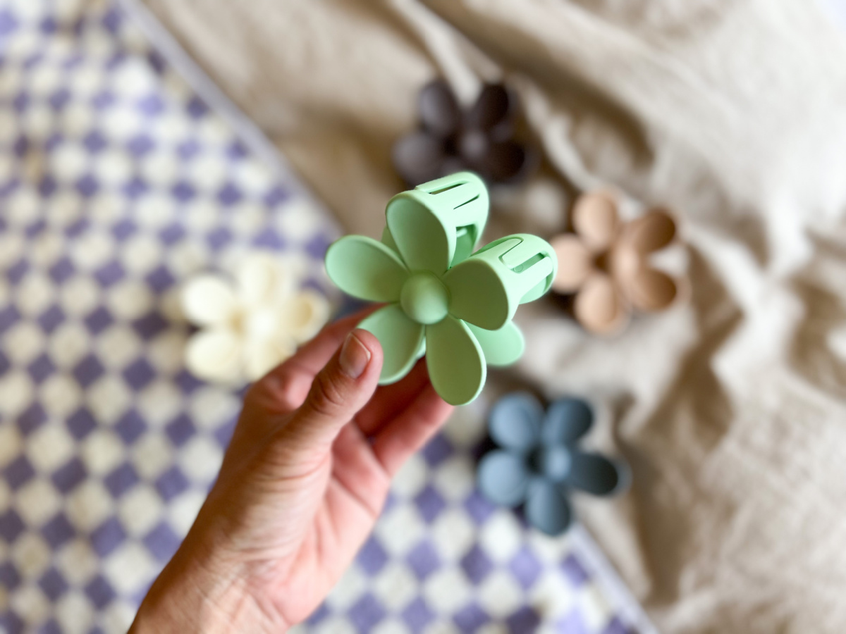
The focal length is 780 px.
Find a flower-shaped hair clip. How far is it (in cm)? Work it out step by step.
Location: (443, 284)
Edges: (402, 191), (483, 384)
Size in the image = √((483 − 402)² + (384 − 191)²) = 209 px
True size ≈ 6.7 cm
Distance from the camera = focal length × true size ÷ size in the image = 780 × 6.7 ÷ 209 = 25.0 cm
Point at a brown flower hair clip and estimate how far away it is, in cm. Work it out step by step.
Location: (614, 263)
Edges: (604, 191), (621, 329)
Size in the image = √((621 − 604)² + (329 − 191)²) = 139 px
True size ≈ 6.7 cm
Distance from the camera = focal length × true size ÷ size in the image = 780 × 6.7 ÷ 139 = 37.6 cm
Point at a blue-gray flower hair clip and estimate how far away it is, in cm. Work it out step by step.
Location: (544, 460)
Edges: (490, 414), (612, 494)
Size in the image = √((612 − 490)² + (494 − 414)²) = 146 px
True size ≈ 6.8 cm
Distance from the camera = focal length × true size ÷ size in the image = 780 × 6.8 ÷ 146 = 36.3 cm
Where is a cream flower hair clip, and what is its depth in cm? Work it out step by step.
Location: (248, 318)
Edges: (185, 352), (312, 290)
Size in the image = √((312 − 185)² + (352 − 290)²) = 141 px
True size ≈ 6.9 cm
Distance from the camera = focal length × true size ÷ size in the image = 780 × 6.9 ÷ 141 = 38.2 cm
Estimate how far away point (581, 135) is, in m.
0.40
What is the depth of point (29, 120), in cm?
41.8
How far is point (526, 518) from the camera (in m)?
0.37
